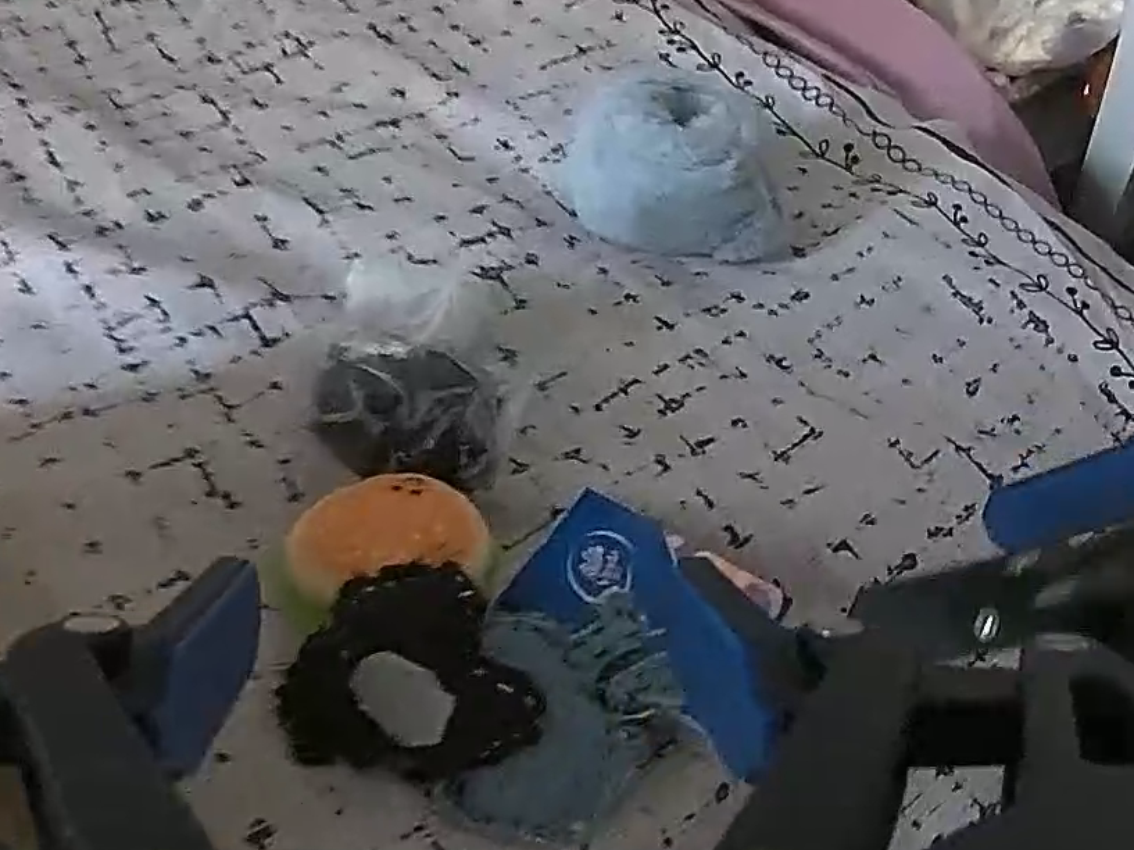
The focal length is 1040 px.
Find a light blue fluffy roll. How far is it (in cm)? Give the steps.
Location: (661, 171)
Endpoints: (571, 151), (765, 171)
Apparent size = √((765 - 571)² + (171 - 151)²) = 195 px
True size ≈ 8.4 cm
Distance = focal length × true size / apparent size = 1040 × 8.4 / 195 = 44.8 cm
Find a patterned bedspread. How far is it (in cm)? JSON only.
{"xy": [75, 215], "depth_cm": 43.4}
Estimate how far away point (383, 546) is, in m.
0.278
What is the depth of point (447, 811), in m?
0.251
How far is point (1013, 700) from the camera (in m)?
0.082
